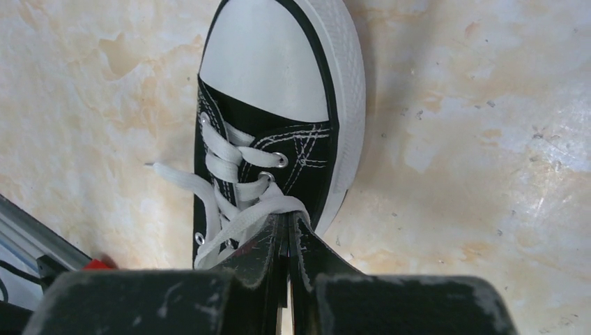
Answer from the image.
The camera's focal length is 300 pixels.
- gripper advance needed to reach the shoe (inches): 1.1
